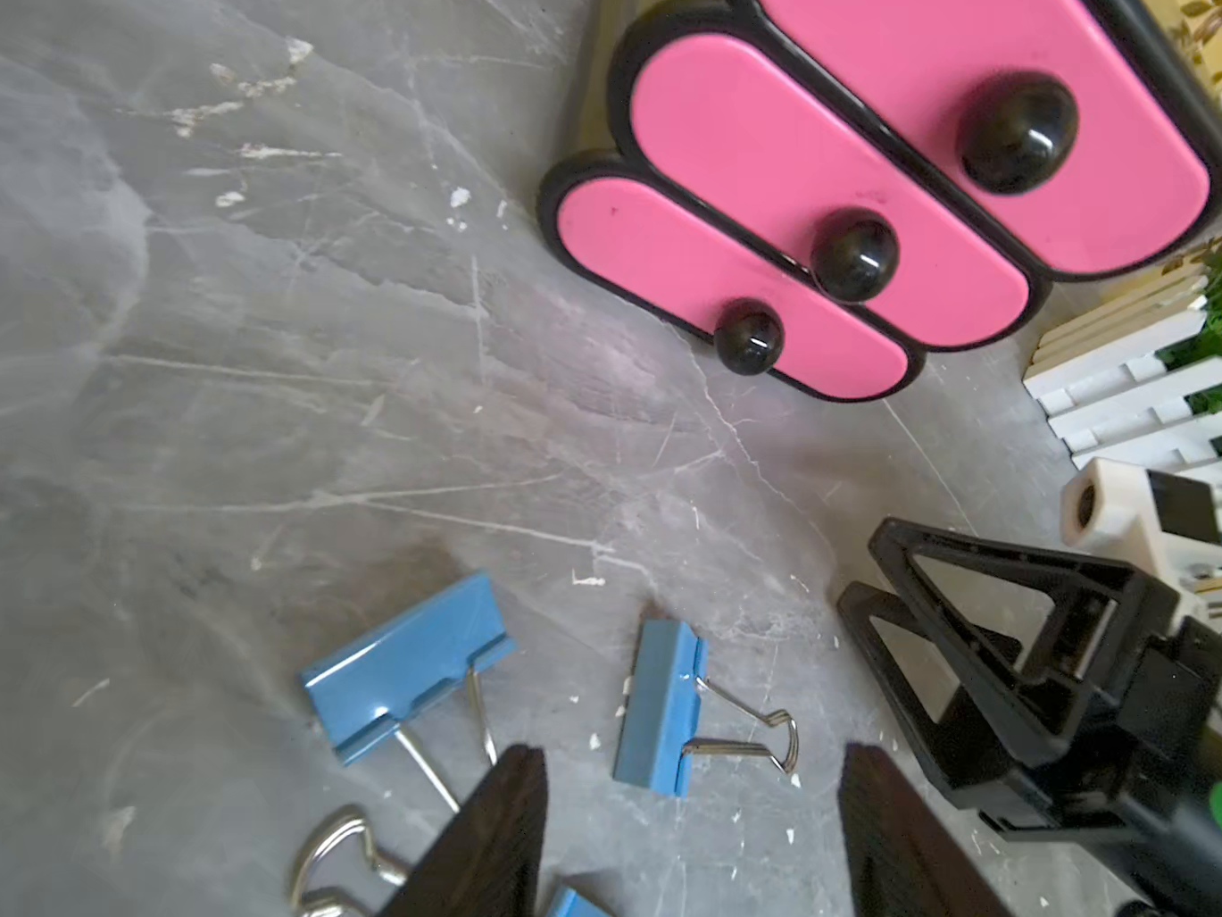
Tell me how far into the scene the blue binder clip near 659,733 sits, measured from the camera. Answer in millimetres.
Approximately 199mm

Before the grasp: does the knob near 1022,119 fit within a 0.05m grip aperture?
Yes

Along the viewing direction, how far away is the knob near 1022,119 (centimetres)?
Approximately 15.8cm

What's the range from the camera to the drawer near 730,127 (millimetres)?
Approximately 192mm

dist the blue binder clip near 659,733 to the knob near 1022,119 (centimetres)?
Approximately 20.1cm

